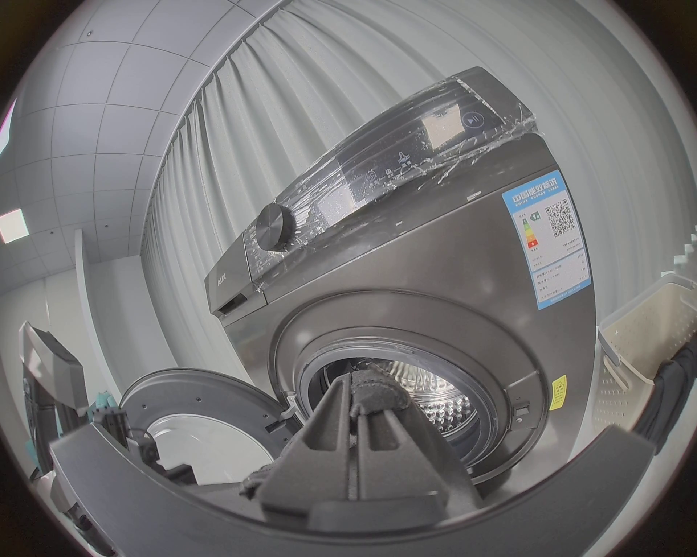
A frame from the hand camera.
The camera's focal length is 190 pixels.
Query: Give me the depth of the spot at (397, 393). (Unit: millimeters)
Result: Around 73 mm
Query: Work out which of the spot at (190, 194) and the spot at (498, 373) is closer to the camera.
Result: The spot at (498, 373)
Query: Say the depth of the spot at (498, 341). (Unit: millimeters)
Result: Around 150 mm
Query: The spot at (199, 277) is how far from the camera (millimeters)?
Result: Around 1338 mm
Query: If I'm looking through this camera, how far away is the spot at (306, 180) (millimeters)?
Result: Around 197 mm
